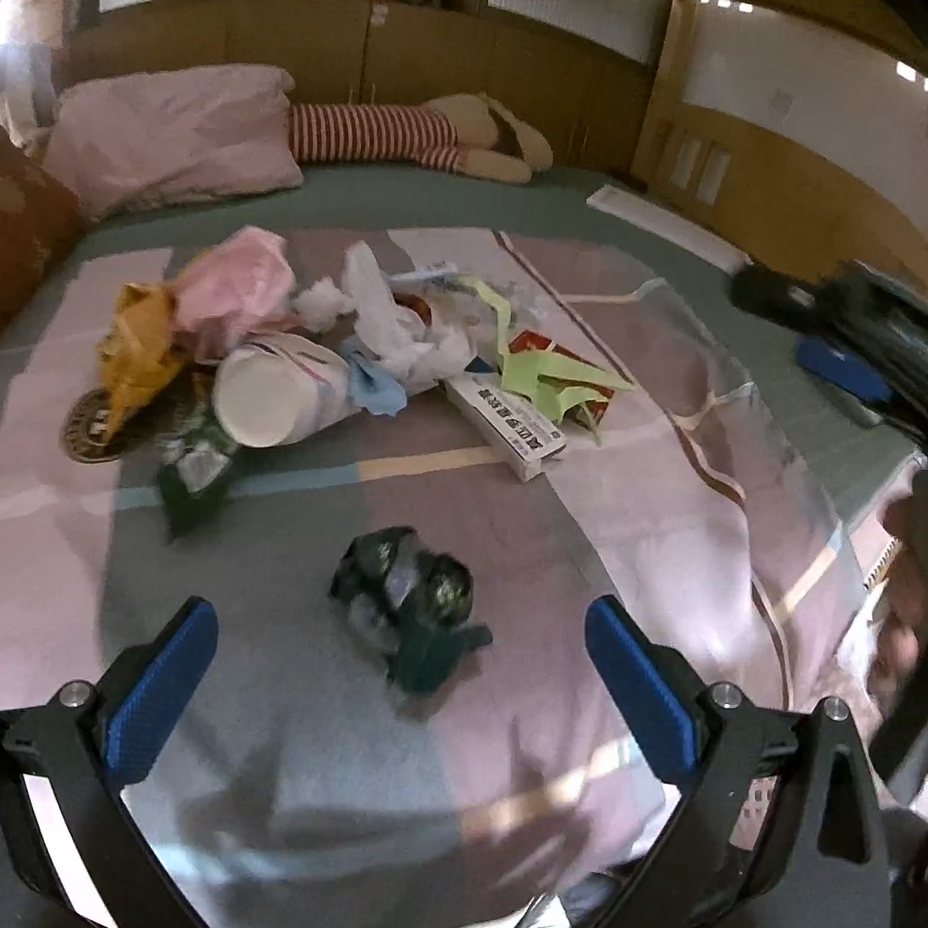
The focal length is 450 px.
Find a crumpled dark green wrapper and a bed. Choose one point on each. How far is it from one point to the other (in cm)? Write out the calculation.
Crumpled dark green wrapper: pixel (407, 608), depth ≈ 17.3 cm
Bed: pixel (286, 737), depth ≈ 17.0 cm
Gap in the image plane ≈ 8.2 cm
Depth gap = 17.3 - 17.0 = 0.3 cm
Straight-line distance = sqrt(gap in the image plane^2 + depth gap^2) = sqrt(8.2^2 + 0.3^2) = 8.2 cm
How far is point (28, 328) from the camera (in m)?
0.338
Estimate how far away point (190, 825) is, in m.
0.135
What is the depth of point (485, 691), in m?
0.195
